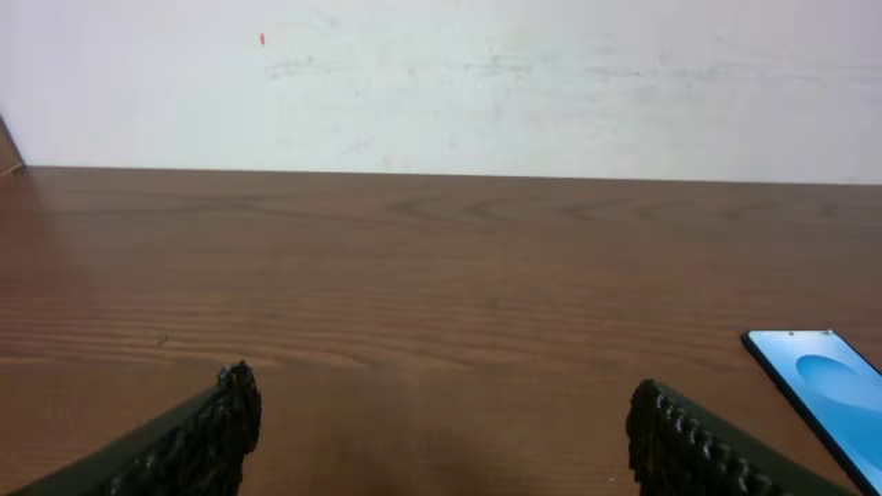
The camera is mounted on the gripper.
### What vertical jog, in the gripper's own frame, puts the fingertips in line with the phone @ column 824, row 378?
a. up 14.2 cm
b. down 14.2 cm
b. down 14.2 cm

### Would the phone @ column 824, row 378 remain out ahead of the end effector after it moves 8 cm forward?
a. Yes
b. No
a. Yes

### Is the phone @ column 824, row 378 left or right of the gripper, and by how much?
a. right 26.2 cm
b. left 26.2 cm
a. right 26.2 cm

